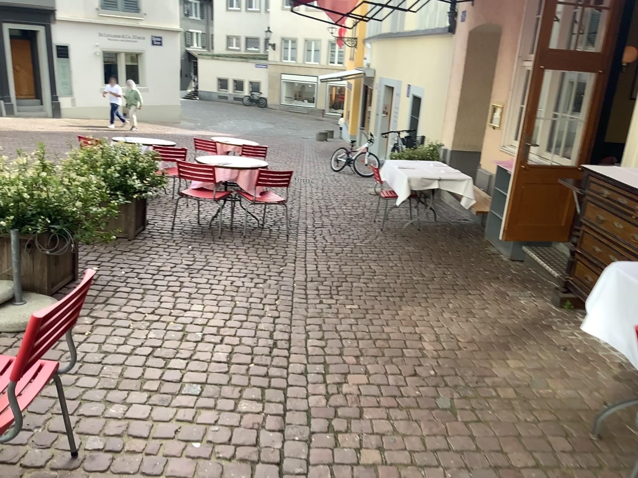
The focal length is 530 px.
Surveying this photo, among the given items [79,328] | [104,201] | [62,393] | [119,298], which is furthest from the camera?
[104,201]

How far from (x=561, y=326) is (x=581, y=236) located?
68 centimetres

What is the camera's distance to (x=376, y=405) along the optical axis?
252cm

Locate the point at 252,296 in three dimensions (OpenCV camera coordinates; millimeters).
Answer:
(-456, 419, 3904)

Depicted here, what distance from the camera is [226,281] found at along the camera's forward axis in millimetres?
4164

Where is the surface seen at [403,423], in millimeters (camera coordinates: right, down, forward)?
(404, 826, 2383)

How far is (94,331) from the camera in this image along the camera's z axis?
9.94 feet

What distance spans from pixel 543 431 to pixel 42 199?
3133mm

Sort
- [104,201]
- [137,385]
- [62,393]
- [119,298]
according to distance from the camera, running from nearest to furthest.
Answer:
[62,393], [137,385], [119,298], [104,201]

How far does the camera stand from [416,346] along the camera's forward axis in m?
3.19

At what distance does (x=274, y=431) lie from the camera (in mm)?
2289

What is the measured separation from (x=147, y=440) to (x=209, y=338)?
1010 mm

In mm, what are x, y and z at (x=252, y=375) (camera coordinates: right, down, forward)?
(-320, 705, 2738)

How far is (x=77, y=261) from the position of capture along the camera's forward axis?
380 cm

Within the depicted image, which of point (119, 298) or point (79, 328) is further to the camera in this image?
point (119, 298)

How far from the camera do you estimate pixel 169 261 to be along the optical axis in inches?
177

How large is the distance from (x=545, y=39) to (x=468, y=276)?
2.11 metres

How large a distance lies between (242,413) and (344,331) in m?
1.13

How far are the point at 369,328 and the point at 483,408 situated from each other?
3.40ft

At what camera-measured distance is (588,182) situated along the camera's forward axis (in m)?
3.70

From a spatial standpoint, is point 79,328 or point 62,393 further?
point 79,328

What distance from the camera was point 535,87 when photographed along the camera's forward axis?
461cm
